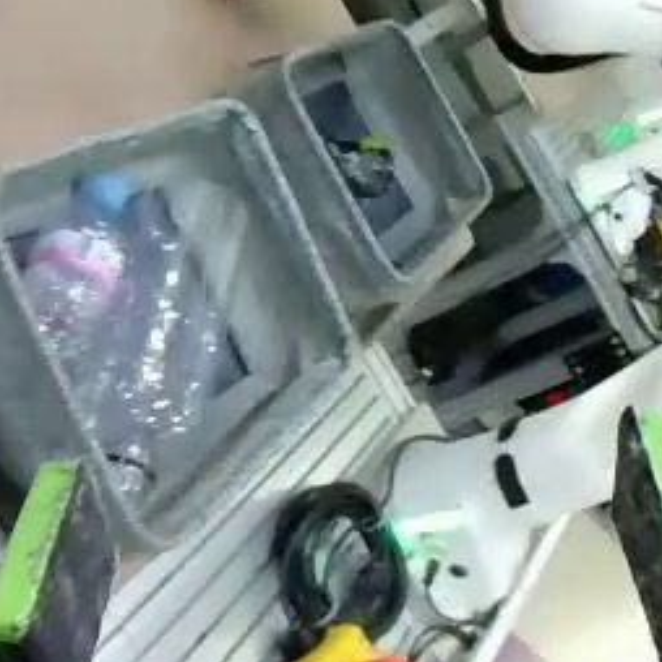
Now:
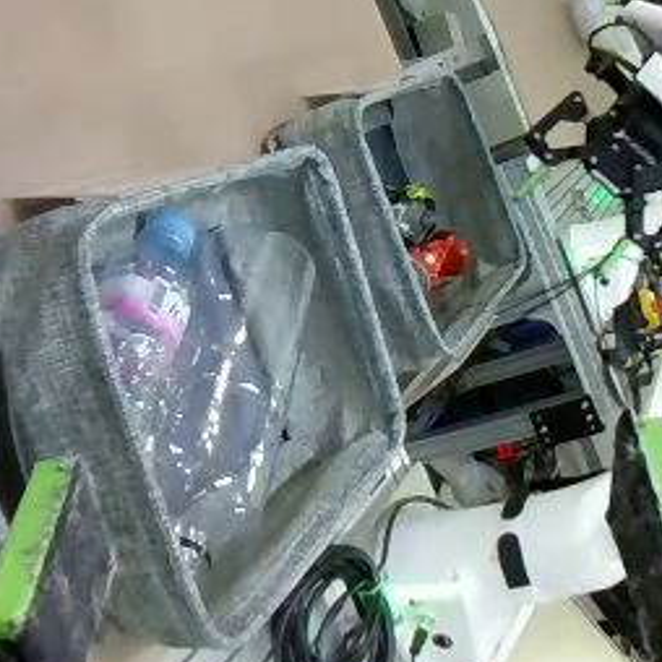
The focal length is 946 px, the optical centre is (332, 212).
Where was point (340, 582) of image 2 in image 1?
[344, 520]
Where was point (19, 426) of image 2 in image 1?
out of view
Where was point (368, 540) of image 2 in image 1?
[374, 479]
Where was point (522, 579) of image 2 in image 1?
[521, 498]
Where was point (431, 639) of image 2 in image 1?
[445, 570]
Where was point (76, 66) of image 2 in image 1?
[10, 58]
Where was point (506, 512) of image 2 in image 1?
[501, 435]
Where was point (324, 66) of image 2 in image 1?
[265, 33]
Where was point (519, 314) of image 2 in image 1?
[539, 258]
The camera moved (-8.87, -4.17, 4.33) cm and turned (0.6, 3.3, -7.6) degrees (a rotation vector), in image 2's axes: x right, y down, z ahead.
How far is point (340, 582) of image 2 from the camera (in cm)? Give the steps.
In image 1: (344, 520)
Lens distortion: too large to triangulate
Depth by eye ≈ 86.0 cm
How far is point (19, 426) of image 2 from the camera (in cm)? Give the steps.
In image 1: out of view, so can't triangulate
Depth by eye ≈ 40.3 cm
